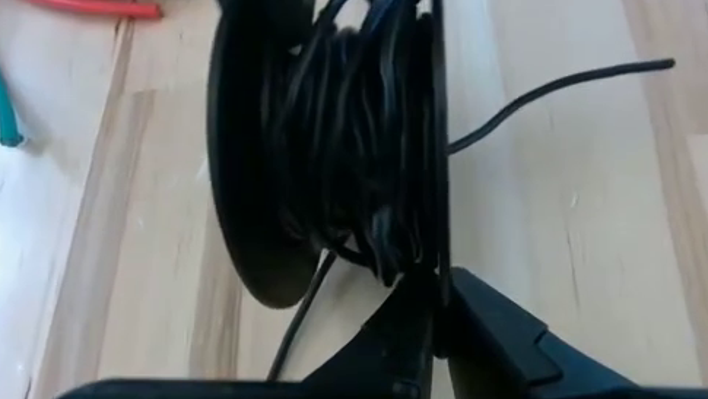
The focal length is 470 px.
- Of the small black round spool at (x=352, y=138) and the point at (x=25, y=392), which has the smaller depth? Return JSON.
- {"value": "small black round spool at (x=352, y=138)"}
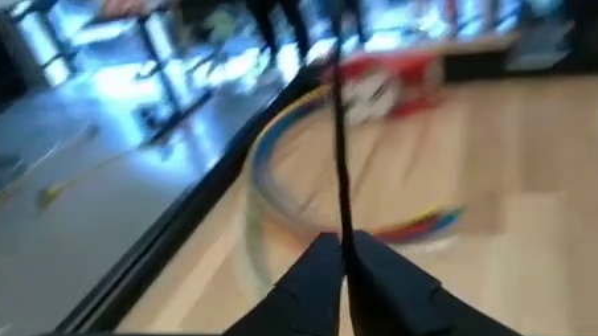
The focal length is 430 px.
- Of the point at (x=414, y=240) and the point at (x=564, y=146), which has the smaller depth? Return JSON.
- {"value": "point at (x=414, y=240)"}
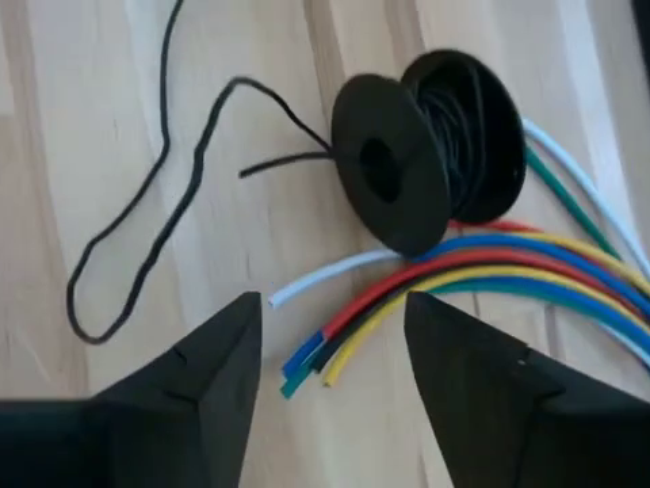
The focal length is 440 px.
- Of the point at (x=392, y=224) and the black spool at (x=431, y=143), which has the smaller depth? Return JSON.
- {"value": "black spool at (x=431, y=143)"}
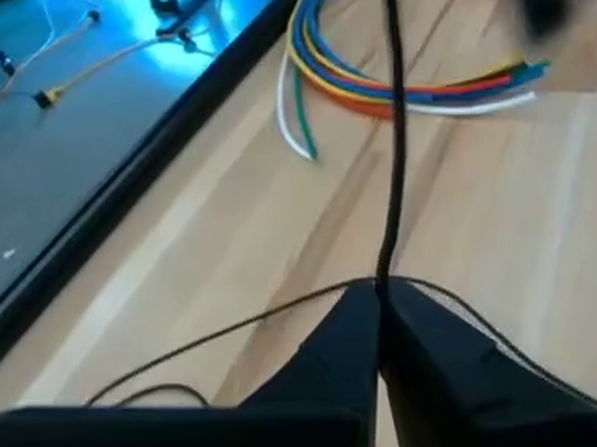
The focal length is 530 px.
- Of the point at (x=179, y=208) and the point at (x=486, y=361), which has the smaller depth? Return JSON.
- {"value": "point at (x=486, y=361)"}
